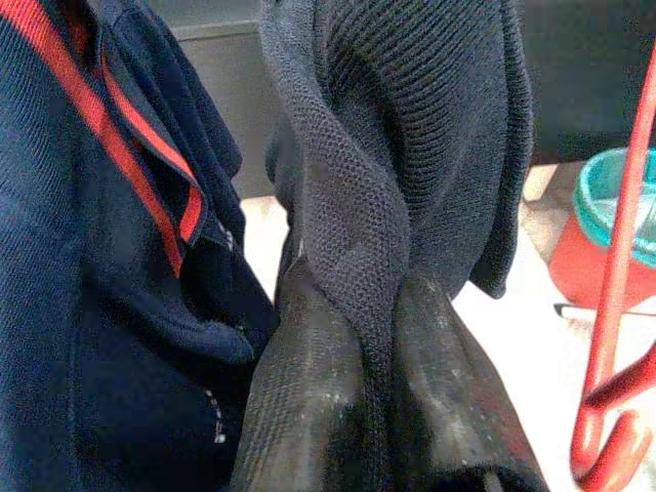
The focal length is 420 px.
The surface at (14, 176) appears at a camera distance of 10.1 cm.
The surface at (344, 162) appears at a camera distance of 7.1 cm.
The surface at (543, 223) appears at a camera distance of 95.6 cm.
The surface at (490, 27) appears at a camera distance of 7.8 cm.
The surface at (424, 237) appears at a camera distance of 10.6 cm.
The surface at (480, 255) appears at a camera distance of 12.3 cm.
